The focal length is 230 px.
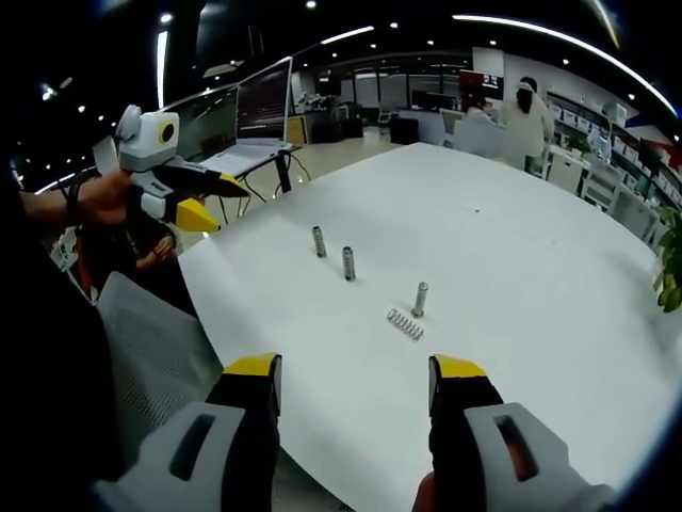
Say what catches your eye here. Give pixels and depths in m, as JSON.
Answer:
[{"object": "loose spring", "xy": [405, 323], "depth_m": 0.280}]

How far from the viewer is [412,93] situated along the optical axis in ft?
13.413

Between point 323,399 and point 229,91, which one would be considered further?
point 229,91

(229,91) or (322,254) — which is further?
(229,91)

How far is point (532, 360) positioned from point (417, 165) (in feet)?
2.366

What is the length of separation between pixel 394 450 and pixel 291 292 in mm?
263

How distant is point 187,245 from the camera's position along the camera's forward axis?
6.431 ft

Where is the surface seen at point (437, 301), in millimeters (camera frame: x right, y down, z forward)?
(125, 58, 302)

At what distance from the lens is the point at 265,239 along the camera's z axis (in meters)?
0.461

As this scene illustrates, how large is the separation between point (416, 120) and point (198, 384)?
4.885 metres

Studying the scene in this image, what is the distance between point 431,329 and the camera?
27.0 centimetres

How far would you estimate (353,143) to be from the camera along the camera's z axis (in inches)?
171.06

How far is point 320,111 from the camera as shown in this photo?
14.442ft

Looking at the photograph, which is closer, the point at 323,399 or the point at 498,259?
the point at 323,399

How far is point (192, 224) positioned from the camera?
0.179 meters

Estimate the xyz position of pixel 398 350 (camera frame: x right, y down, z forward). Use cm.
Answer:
(5.8, 10.8, 25.4)

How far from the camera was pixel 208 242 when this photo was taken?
1.590 ft

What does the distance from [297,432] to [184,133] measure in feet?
21.422
